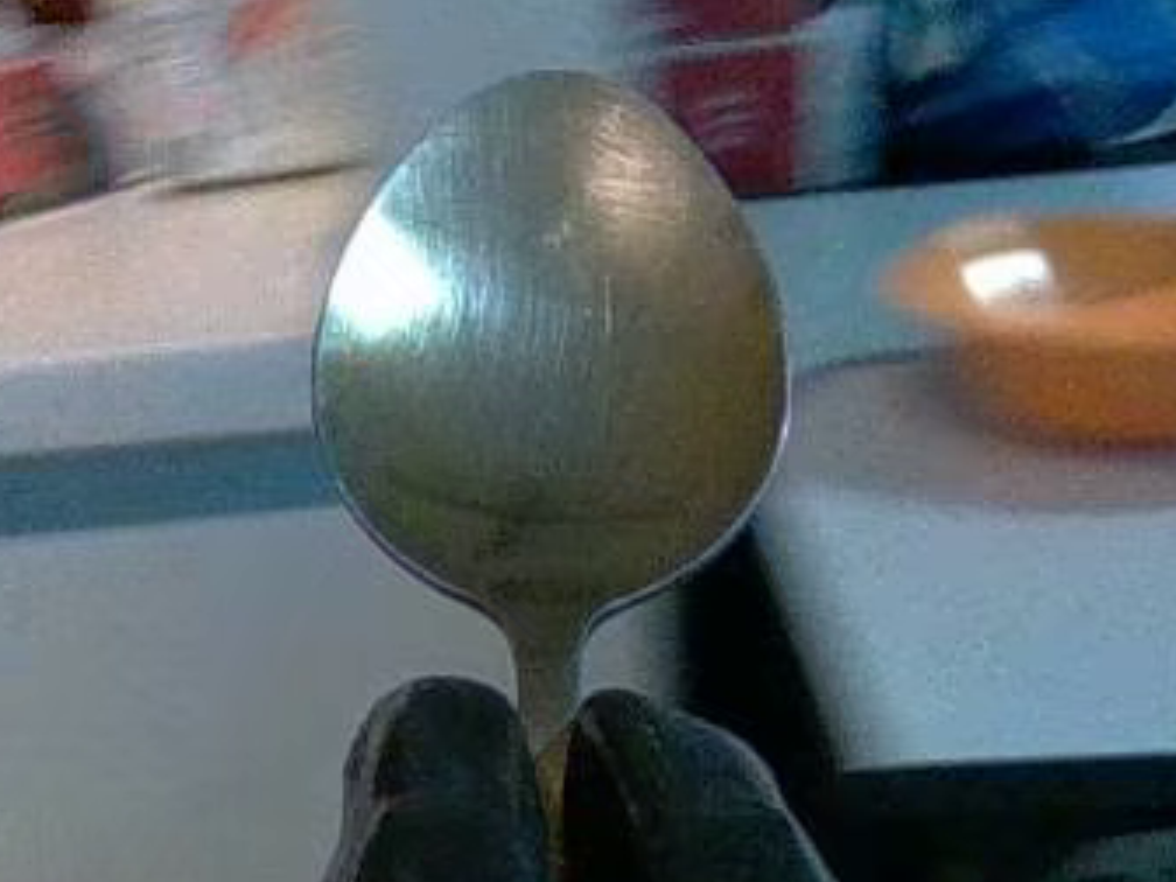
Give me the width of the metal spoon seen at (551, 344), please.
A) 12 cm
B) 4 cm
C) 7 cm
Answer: B) 4 cm
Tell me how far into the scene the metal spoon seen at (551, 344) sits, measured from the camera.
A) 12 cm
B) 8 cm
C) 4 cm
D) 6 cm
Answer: A) 12 cm
